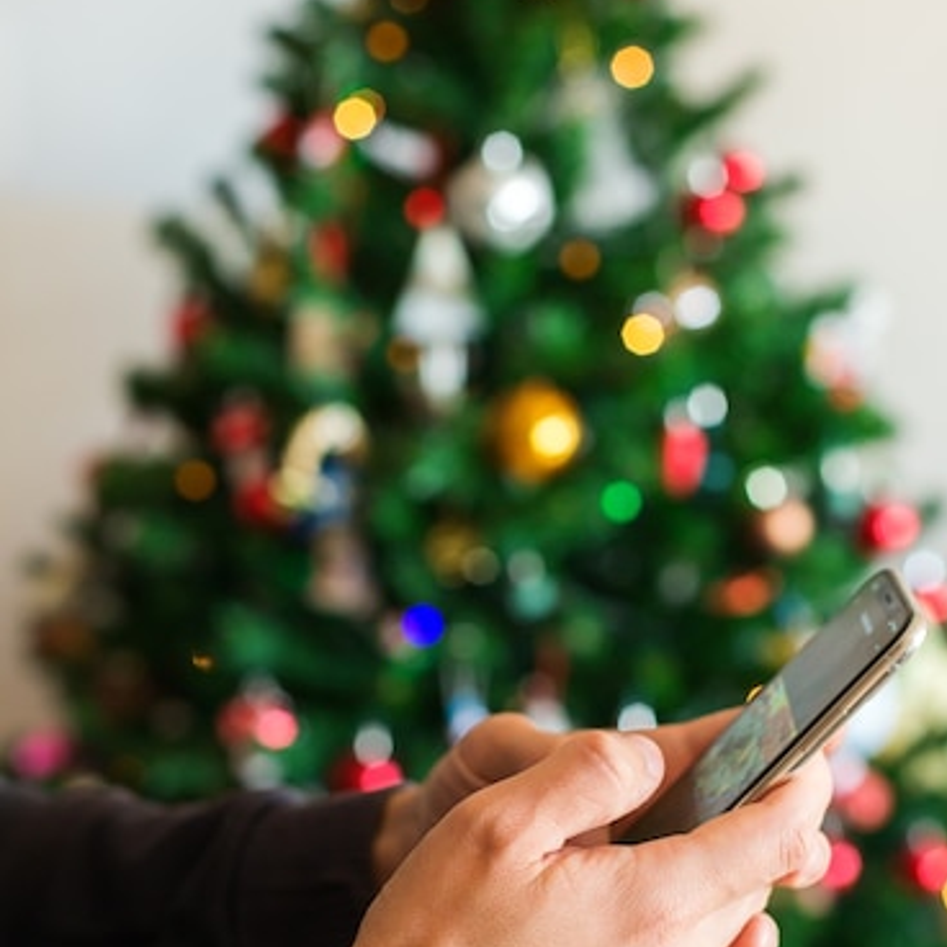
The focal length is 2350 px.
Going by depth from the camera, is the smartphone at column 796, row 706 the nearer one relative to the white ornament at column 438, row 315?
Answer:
yes
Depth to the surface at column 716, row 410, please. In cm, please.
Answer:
124.1 centimetres
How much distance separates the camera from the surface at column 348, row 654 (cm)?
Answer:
121.5 centimetres
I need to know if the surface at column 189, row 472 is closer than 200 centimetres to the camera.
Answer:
yes
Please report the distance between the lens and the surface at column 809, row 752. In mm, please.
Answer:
627 millimetres
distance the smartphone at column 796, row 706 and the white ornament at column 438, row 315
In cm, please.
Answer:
55.0 centimetres
